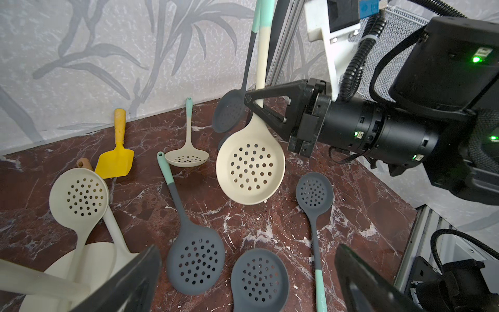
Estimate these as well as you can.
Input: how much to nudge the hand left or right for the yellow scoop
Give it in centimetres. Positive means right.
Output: -30.3
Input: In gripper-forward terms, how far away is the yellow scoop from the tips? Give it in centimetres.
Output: 28.8
